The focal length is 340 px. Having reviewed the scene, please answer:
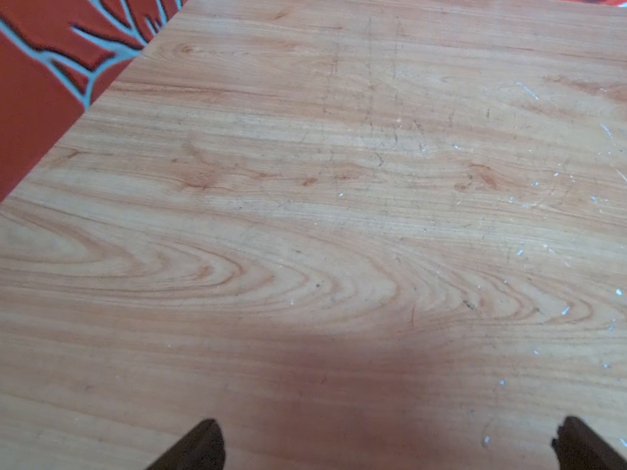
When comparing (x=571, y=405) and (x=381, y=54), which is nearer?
(x=571, y=405)

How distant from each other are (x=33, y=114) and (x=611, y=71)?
466mm

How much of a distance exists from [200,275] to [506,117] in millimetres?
228

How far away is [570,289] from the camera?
0.158 meters

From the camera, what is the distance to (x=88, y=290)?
21.0cm

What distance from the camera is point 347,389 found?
157 mm

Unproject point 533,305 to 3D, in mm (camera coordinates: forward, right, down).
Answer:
(158, 114, 34)

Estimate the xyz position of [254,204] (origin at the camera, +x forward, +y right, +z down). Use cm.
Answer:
(22.4, -3.3, -1.7)

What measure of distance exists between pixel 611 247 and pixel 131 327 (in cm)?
26.1

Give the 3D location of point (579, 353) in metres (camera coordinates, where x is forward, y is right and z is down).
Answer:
(0.142, 0.128, 0.054)

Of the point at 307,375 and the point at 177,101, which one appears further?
the point at 177,101

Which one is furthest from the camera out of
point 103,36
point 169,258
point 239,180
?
point 103,36

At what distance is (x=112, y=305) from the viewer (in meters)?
0.202

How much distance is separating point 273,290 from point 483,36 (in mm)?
281

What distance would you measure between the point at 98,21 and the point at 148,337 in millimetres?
301

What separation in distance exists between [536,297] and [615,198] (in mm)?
92

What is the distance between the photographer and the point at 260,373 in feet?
0.554

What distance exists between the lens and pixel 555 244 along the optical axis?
0.569 ft

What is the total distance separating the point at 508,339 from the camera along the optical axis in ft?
0.501

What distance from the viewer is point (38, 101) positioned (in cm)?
32.3

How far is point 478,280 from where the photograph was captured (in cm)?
17.1

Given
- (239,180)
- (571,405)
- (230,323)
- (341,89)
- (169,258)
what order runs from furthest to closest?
(341,89), (239,180), (169,258), (230,323), (571,405)

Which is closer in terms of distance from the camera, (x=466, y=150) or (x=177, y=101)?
(x=466, y=150)
